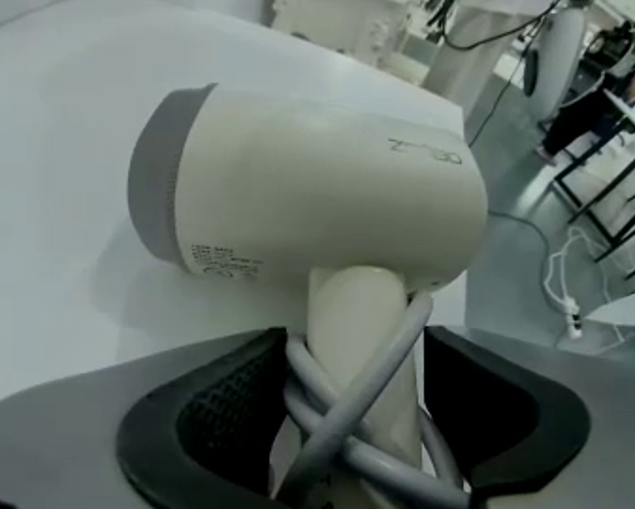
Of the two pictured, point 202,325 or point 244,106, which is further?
point 202,325

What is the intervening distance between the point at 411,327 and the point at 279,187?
0.055m

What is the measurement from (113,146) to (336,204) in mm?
168

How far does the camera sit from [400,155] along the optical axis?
0.246 ft

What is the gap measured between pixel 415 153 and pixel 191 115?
68 millimetres

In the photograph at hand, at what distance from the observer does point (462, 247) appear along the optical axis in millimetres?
83

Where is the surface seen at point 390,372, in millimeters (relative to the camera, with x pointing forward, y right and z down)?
(77, 19, 33)

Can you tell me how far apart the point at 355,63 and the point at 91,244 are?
0.303m

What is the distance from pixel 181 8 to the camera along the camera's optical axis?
27.1 centimetres

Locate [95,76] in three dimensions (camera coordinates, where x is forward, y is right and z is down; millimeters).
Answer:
(179, -192, -137)

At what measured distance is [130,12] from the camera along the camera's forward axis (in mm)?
246

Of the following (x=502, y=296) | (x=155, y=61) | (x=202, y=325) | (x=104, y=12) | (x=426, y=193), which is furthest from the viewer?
(x=502, y=296)

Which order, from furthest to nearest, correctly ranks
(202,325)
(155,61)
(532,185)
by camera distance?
(532,185)
(155,61)
(202,325)

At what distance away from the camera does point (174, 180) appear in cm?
7.7

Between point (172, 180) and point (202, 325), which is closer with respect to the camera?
point (172, 180)

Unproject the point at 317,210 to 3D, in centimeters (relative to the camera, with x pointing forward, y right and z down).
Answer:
(7.8, 0.0, -1.2)

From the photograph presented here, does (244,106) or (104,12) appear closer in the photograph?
(244,106)

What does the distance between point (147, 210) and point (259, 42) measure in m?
0.282

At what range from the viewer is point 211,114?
7.6 cm

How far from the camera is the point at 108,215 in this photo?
5.42 inches

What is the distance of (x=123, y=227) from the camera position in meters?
0.138

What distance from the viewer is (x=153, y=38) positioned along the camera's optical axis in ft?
0.735

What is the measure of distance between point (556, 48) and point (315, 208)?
1.057 meters
